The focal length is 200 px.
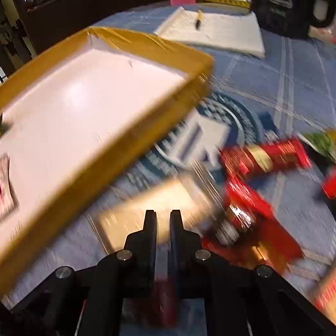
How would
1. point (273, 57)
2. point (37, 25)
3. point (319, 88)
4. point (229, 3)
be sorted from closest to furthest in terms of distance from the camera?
point (319, 88) → point (273, 57) → point (229, 3) → point (37, 25)

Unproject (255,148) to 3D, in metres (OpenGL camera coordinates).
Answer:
(0.071, 0.016, -0.151)

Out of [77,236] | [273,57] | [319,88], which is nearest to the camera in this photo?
[77,236]

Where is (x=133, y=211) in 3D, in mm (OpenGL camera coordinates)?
(-23, -29, -130)

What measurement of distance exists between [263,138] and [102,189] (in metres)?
0.148

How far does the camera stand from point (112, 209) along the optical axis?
0.132 m

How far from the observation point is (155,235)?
0.096m

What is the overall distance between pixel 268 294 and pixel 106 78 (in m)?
0.254

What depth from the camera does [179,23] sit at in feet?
1.006

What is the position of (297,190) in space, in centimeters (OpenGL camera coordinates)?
(10.9, -1.9, -14.1)

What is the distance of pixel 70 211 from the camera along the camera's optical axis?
12.5 centimetres

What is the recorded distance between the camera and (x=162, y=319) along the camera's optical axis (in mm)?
98

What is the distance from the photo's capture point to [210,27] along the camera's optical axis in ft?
0.959

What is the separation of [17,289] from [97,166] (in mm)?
129

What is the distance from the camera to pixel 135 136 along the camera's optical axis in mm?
139

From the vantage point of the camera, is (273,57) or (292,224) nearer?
(292,224)

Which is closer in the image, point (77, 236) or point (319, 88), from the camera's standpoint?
point (77, 236)

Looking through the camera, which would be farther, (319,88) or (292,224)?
(319,88)

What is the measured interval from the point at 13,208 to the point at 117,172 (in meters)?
0.108

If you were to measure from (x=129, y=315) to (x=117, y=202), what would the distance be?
8.3cm

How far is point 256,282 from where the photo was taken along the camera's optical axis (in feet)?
0.204

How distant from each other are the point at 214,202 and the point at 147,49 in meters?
0.200

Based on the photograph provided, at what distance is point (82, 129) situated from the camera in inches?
7.13
